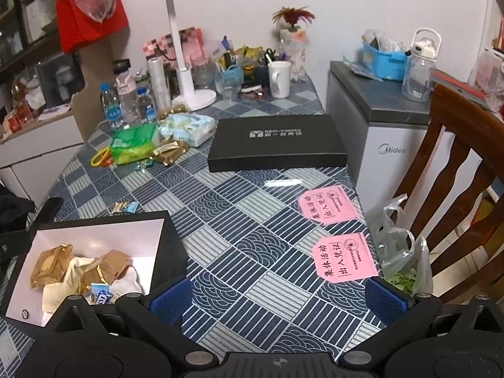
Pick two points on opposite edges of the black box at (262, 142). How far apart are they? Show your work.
Real span ~ 31.2 cm
Endpoints: (212, 145), (340, 139)
Span in pixels = sqrt((340 - 212)**2 + (145 - 139)**2) = 128 px
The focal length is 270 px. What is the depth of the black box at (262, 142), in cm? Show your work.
Distance = focal length * real span / span in pixels = 270 * 31.2 / 128 = 65.8 cm
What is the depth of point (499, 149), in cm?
40.1
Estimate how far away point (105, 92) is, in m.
0.72
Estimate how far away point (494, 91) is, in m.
0.95
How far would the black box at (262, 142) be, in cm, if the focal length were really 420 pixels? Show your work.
Distance = focal length * real span / span in pixels = 420 * 31.2 / 128 = 102.4 cm
